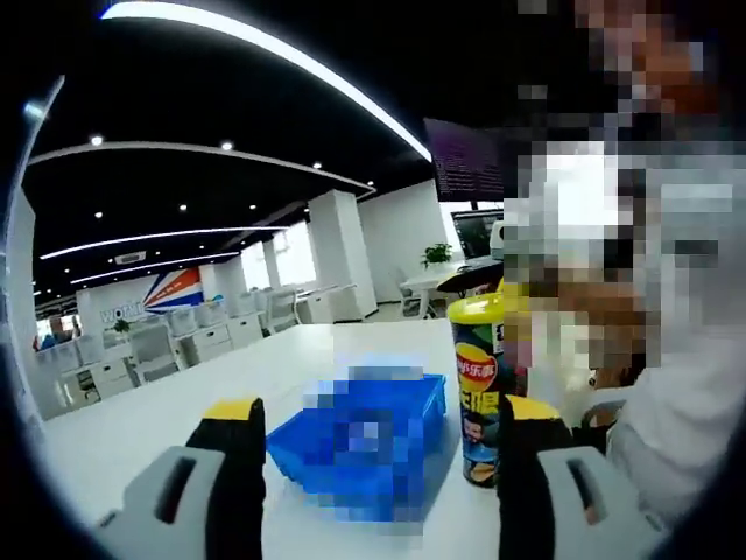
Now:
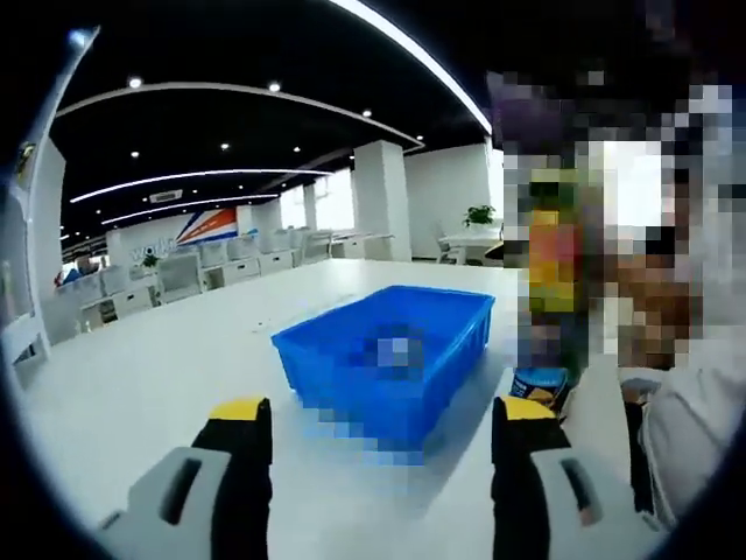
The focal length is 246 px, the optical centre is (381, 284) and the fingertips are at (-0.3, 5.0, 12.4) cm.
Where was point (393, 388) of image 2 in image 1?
[367, 471]
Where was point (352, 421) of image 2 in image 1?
[337, 506]
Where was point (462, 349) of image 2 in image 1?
[422, 426]
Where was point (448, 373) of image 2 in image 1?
[412, 452]
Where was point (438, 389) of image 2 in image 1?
[405, 467]
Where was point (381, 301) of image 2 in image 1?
[349, 390]
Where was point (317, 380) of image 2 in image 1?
[306, 474]
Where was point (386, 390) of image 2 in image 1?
[361, 473]
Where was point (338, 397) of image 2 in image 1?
[324, 486]
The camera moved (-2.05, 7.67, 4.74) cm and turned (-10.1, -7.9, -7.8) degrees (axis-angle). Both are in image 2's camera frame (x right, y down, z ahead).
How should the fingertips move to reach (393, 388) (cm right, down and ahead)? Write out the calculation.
In image 1: (367, 471)
Lens distortion: too large to triangulate
Estimated depth ≈ 14.7 cm
Right of the camera ≈ 0.8 cm
Down from the camera ≈ 6.6 cm
Offset = (right, down, depth) - fingertips = (0.8, 6.6, 14.7) - (-0.3, 5.0, 12.4) = (1.1, 1.6, 2.3) cm
Is that point where the fingertips would close? no
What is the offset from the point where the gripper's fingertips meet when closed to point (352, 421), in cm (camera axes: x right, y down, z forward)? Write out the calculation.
In image 1: (337, 506)
Lens distortion: too large to triangulate
Estimated depth ≈ 19.8 cm
Right of the camera ≈ -2.6 cm
Down from the camera ≈ 12.4 cm
Offset = (right, down, depth) - fingertips = (-2.6, 12.4, 19.8) - (-0.3, 5.0, 12.4) = (-2.3, 7.4, 7.4) cm
Is that point where the fingertips would close? no
